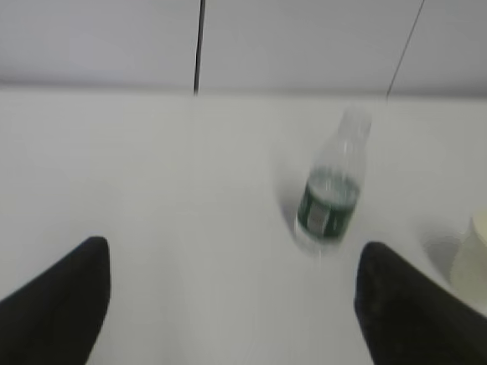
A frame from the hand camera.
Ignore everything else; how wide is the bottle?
About 5.6 cm
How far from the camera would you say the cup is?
About 40.4 cm
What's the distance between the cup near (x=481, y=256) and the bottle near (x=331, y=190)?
About 15.4 cm
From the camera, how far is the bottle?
About 42.3 cm
